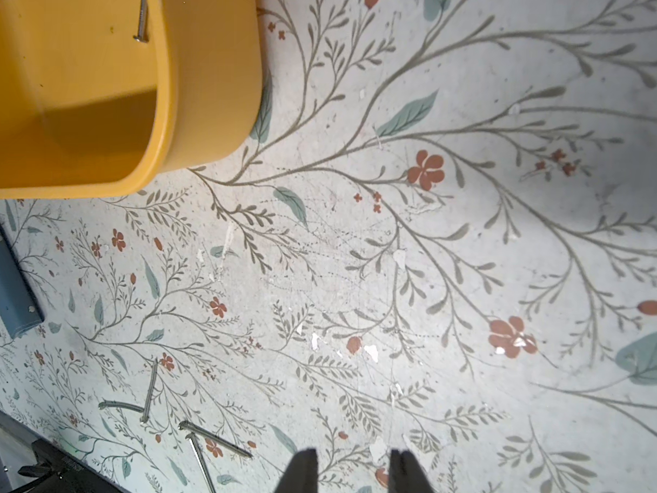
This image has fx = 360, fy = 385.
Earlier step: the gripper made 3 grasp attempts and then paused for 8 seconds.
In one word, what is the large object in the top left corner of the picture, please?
Container
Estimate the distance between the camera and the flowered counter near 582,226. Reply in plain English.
Looks like 12.8 cm.
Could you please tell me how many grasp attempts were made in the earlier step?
3 grasp attempts
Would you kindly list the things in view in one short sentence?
A yellow container with a nail or screw in it, several loose nails or screws, a blue object at the left edge, and dark gripper fingertips are seen over a floral-patterned surface.
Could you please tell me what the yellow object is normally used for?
Holding or storing things
